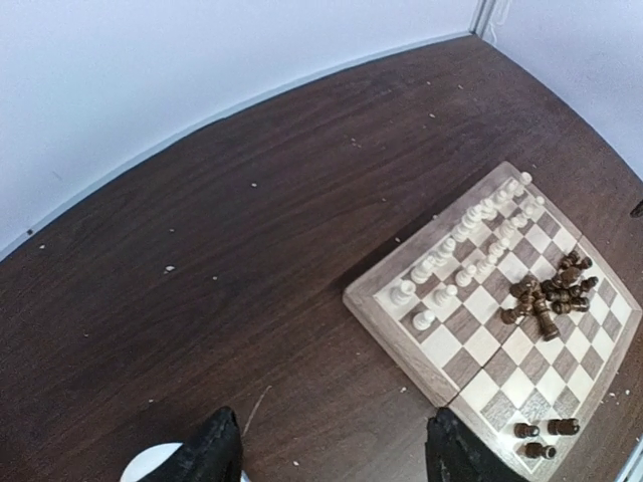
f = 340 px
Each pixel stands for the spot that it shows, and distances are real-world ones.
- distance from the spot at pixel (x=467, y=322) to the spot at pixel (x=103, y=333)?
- Between the spot at pixel (x=467, y=322) and the spot at pixel (x=103, y=333), the distance is 378 millimeters.
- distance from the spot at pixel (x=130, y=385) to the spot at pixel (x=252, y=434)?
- Between the spot at pixel (x=130, y=385) and the spot at pixel (x=252, y=434), the distance is 136 millimeters.
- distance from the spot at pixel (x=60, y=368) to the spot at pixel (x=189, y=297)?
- Between the spot at pixel (x=60, y=368) and the spot at pixel (x=189, y=297), the distance is 183 millimeters.
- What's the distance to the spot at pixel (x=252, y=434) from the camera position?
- The estimated depth of the spot at pixel (x=252, y=434) from the camera is 275 millimeters.
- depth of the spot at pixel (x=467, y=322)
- Relative to the camera, the spot at pixel (x=467, y=322) sits at a depth of 303 millimeters.
